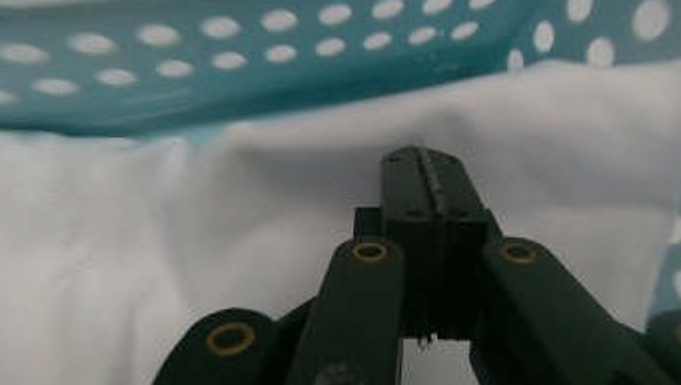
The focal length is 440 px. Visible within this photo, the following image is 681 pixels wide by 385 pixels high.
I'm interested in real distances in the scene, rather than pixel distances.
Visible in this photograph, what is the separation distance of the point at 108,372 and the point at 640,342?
0.117 meters

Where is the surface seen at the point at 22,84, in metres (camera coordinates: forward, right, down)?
(0.114, -0.080, -0.027)

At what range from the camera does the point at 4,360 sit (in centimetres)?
10.8

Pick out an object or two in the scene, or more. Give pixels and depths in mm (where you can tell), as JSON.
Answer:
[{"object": "perforated wall", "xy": [368, 30], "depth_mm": 126}, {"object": "white cloth", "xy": [570, 150]}]

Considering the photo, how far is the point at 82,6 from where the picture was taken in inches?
3.82

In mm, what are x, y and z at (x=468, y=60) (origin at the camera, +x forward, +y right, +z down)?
(149, 45, -47)

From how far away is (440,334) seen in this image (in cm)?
8.3

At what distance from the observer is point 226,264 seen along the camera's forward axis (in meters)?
0.113

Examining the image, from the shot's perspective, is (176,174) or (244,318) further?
(176,174)

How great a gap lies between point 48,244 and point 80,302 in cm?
1.8

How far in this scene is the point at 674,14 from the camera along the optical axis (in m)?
0.085

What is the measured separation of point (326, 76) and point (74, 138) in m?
0.078

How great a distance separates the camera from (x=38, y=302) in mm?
114

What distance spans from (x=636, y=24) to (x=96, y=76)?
5.32 inches

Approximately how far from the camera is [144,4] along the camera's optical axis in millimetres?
100

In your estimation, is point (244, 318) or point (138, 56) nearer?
point (244, 318)

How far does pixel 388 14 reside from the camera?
0.397 feet

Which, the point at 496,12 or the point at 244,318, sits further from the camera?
the point at 496,12
